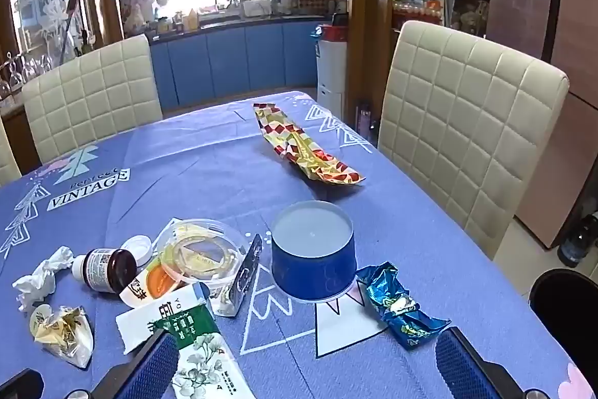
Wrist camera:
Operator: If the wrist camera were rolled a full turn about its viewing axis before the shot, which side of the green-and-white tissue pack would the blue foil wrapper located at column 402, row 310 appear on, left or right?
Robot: right
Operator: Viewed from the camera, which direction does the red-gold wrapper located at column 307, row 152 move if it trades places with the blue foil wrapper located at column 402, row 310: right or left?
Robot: right
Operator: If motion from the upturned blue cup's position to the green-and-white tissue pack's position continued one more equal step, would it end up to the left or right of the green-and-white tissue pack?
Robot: left
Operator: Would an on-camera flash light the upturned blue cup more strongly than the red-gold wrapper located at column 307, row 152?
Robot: yes
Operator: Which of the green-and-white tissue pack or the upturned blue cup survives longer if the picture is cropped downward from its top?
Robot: the green-and-white tissue pack
